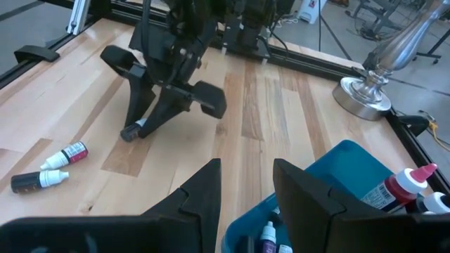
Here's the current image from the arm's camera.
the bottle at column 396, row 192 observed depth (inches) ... 10.7
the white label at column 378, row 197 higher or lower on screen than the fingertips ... lower
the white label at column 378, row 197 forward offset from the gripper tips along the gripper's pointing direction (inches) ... 5.7
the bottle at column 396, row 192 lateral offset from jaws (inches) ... right 7.6
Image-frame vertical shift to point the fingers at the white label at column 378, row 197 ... down
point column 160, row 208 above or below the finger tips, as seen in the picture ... below
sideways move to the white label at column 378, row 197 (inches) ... right 7.3
